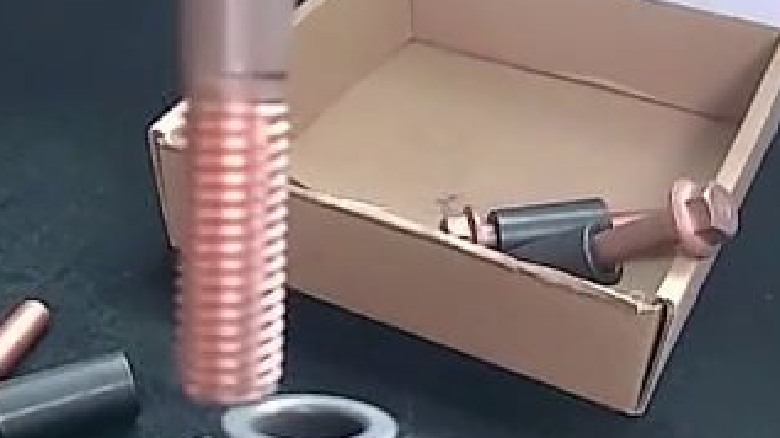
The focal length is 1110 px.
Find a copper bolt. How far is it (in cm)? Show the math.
Location: (697, 217)
Edge pixels: (616, 224), (737, 217)
Size in the image = √((737 - 616)² + (224 - 217)²) = 121 px
Physical size ≈ 3.0 cm
Depth = focal length · physical size / size in the image = 1110 · 3.0 / 121 = 27.5 cm
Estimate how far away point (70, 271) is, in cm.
32.2
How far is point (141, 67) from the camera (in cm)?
41.0
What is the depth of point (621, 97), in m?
0.397
